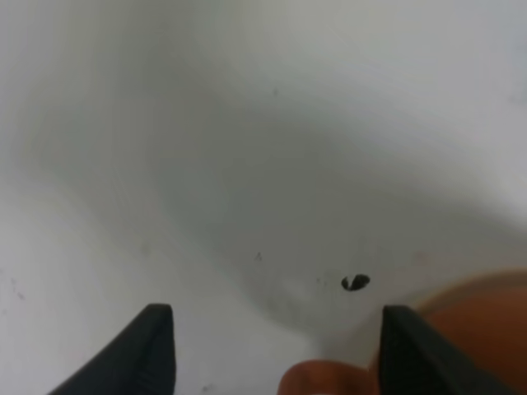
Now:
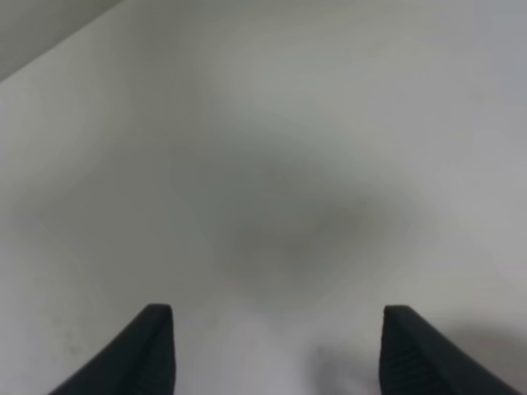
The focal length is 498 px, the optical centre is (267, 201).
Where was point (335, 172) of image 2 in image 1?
[241, 65]
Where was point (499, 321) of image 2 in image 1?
[444, 196]
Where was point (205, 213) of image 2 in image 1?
[112, 140]
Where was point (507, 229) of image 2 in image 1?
[444, 90]
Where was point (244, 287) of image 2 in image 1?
[167, 210]
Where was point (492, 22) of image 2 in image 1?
out of view
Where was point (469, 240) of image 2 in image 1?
[401, 112]
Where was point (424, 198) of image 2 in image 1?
[344, 75]
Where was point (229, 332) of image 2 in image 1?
[160, 257]
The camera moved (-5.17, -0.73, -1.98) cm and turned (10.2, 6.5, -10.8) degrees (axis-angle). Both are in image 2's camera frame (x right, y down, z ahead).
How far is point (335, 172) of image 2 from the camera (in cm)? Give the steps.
In image 1: (241, 65)
Lens distortion: small
With the camera's turn undone = (241, 65) rotated by (-10.2, -6.5, 10.8) degrees = (203, 148)
Parallax in x = 203 − 335 = -132 px
Pixels from centre = 203 − 267 = -64 px
Depth = (focal length × move right − pixels from centre × move ahead) ÷ parallax = (498 × (-5.17) − (-64) × (-1.98)) ÷ (-132) = (-2574.66 − 126.72) ÷ (-132) = -2701.38 ÷ (-132) = 20.5 cm
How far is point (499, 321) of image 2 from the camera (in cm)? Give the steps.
In image 1: (444, 196)
Lens distortion: small
With the camera's turn undone = (444, 196) rotated by (-10.2, -6.5, 10.8) degrees = (375, 312)
Parallax in x = 375 − 499 = -124 px
Pixels from centre = 375 − 267 = 108 px
Depth = (focal length × move right − pixels from centre × move ahead) ÷ parallax = (498 × (-5.17) − 108 × (-1.98)) ÷ (-124) = (-2574.66 − (-213.84)) ÷ (-124) = -2360.82 ÷ (-124) = 19.0 cm
